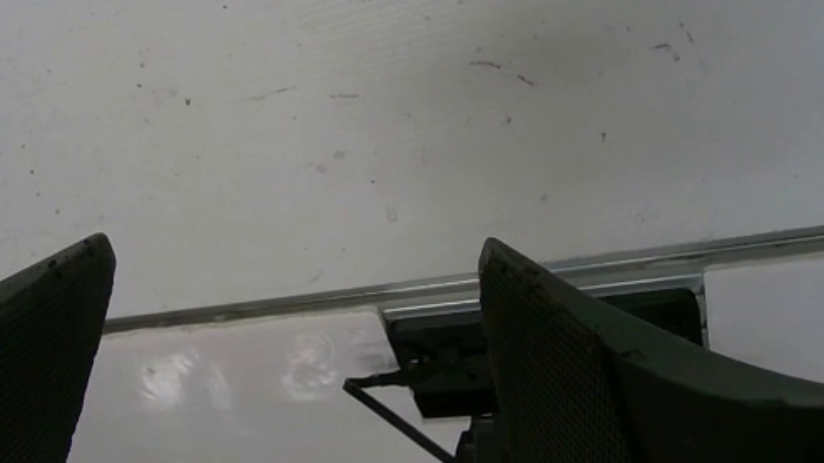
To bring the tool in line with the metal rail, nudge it right.
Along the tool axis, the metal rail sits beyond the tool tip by 12.7 cm.
